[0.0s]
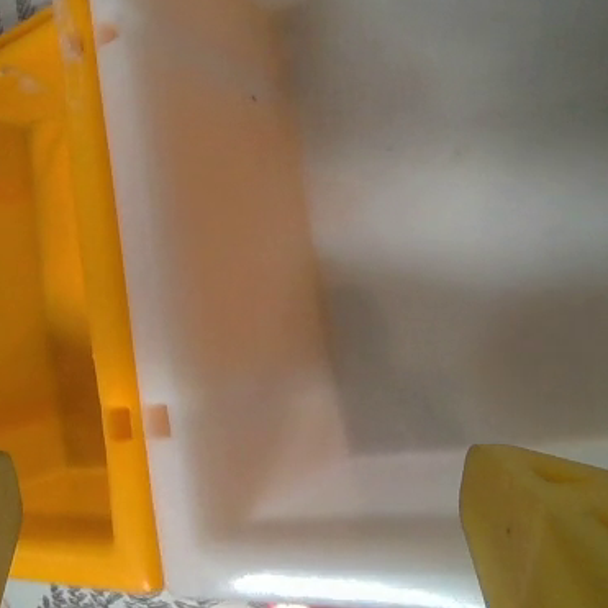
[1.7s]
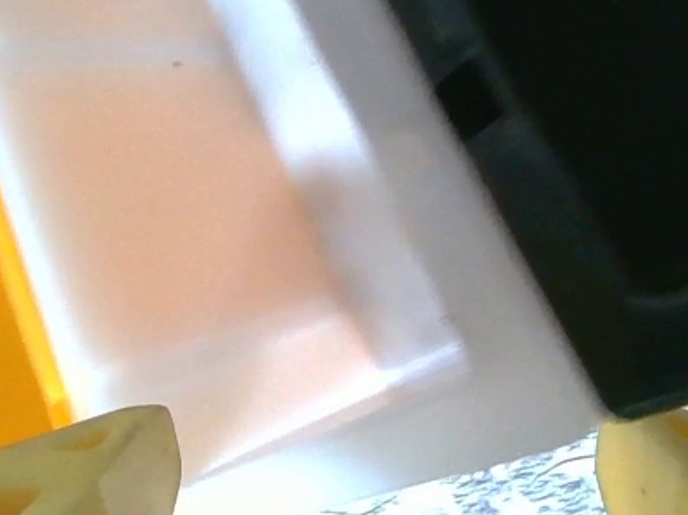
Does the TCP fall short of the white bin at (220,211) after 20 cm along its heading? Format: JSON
{"answer": false}

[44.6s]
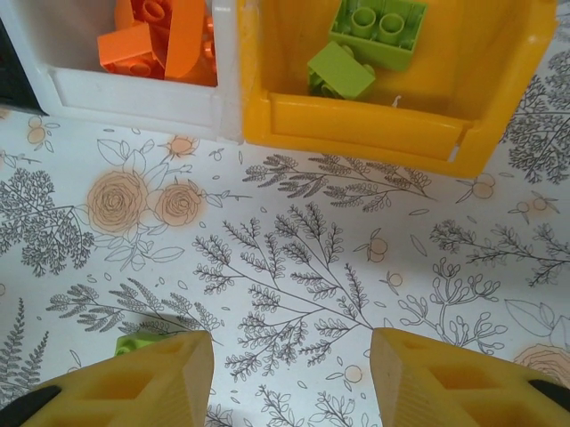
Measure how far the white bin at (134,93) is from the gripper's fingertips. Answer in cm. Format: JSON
{"answer_cm": 15.7}

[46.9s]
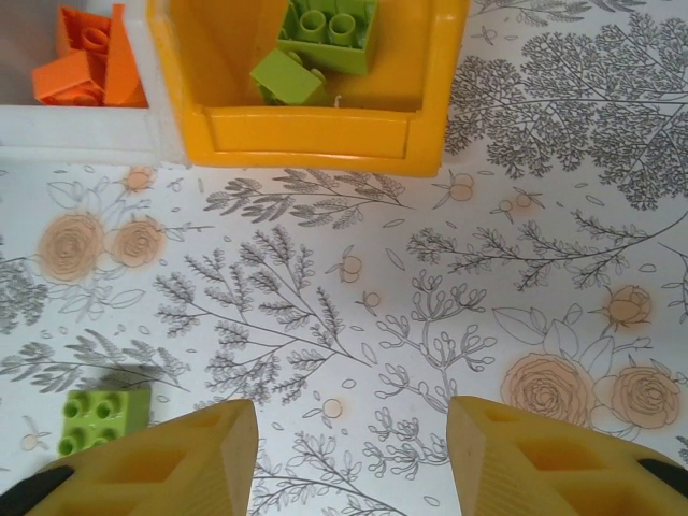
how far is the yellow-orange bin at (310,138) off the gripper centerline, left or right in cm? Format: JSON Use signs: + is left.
{"left_cm": 1.6}

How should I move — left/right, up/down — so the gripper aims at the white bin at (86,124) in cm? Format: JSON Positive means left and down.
{"left_cm": 12.7, "down_cm": -4.5}

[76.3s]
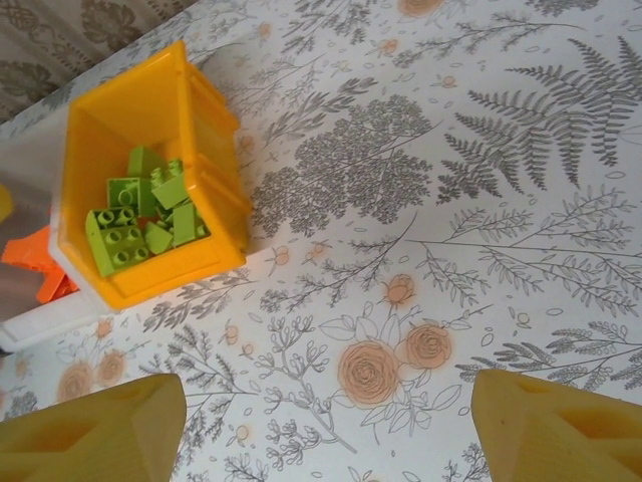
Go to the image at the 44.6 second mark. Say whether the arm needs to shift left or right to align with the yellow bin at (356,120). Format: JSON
{"answer": "right"}

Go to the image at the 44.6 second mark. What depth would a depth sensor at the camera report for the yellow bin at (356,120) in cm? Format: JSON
{"answer_cm": 16.3}

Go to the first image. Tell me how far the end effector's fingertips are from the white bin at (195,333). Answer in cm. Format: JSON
{"answer_cm": 5.3}

